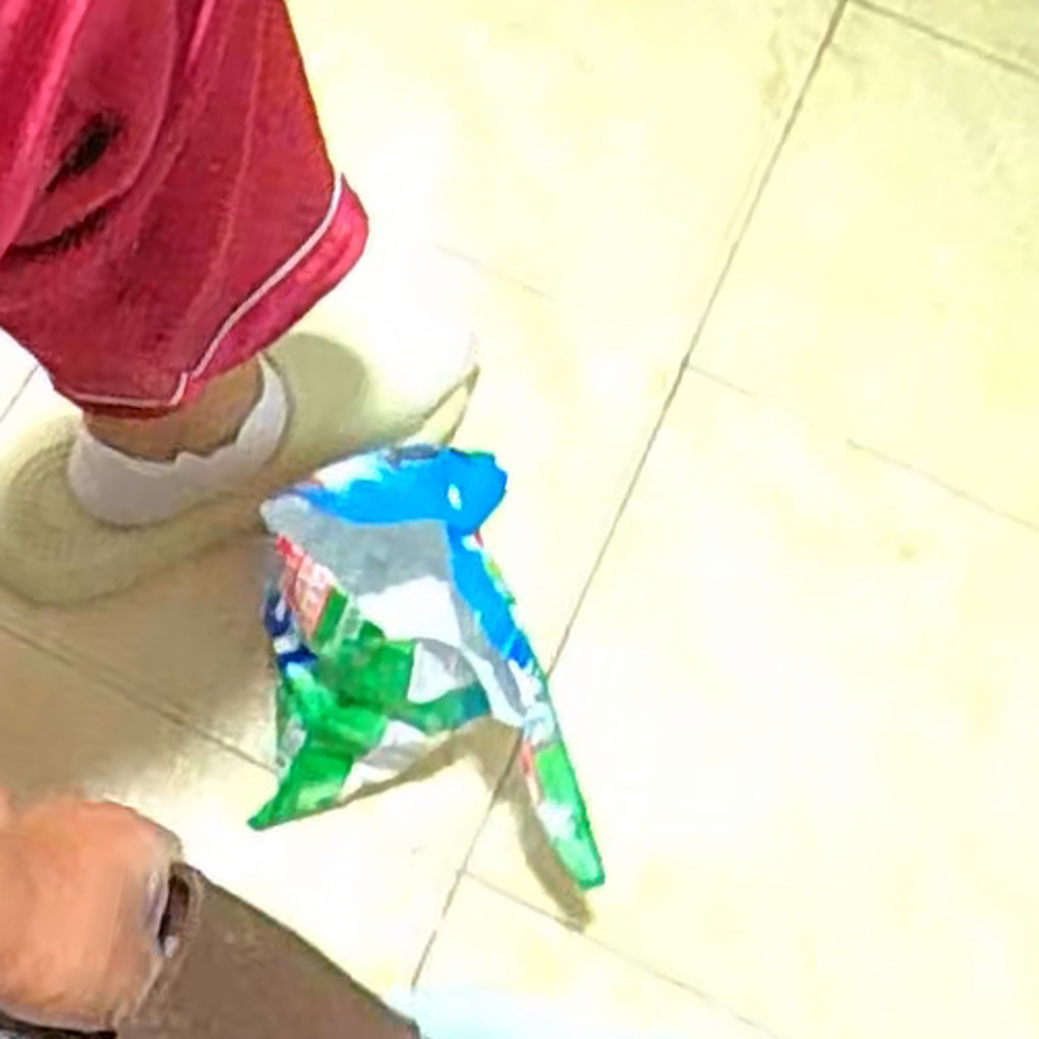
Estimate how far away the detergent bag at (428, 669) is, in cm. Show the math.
Endpoints: (272, 499), (596, 889)
Actual size ≈ 23.2 cm
Size in the image = √((596 - 272)² + (889 - 499)²) = 507 px
Focal length ≈ 1440 px
Distance from the camera = focal length · actual size / size in the image = 1440 · 23.2 / 507 = 65.9 cm
